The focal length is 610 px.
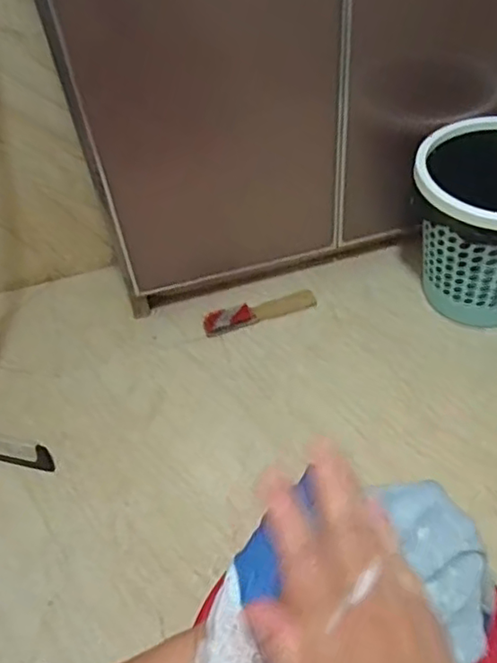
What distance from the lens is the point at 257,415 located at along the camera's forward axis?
99.0cm

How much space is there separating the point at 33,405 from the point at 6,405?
4.7 centimetres

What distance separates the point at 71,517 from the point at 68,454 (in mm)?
107

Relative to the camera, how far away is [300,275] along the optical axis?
1.172 metres

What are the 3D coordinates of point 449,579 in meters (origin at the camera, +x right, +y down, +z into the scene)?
(0.117, 0.144, 0.359)

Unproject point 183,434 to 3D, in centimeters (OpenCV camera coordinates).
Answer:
(-10.3, 16.3, 98.0)

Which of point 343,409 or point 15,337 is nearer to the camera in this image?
point 343,409

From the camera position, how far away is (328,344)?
1.062m

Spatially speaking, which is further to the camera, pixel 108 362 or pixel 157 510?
pixel 108 362

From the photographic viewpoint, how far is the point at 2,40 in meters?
0.908

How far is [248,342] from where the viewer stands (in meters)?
1.083

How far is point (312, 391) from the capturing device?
3.314 feet

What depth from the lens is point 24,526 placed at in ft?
2.983

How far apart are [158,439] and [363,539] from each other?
27.23 inches

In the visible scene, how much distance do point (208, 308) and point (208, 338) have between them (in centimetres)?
7.6

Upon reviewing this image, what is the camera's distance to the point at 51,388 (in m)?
1.055

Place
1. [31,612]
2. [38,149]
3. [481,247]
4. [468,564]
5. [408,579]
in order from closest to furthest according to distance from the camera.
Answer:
[408,579] → [468,564] → [31,612] → [481,247] → [38,149]

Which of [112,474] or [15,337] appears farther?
[15,337]

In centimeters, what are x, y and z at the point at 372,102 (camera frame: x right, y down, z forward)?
(22.2, -41.0, 108.2)

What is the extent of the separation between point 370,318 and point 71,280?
1.958 ft

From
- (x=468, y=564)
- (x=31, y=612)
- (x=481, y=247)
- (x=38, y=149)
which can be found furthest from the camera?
(x=38, y=149)

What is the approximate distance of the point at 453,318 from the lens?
1066 mm

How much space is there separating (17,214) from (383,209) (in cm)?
68.3
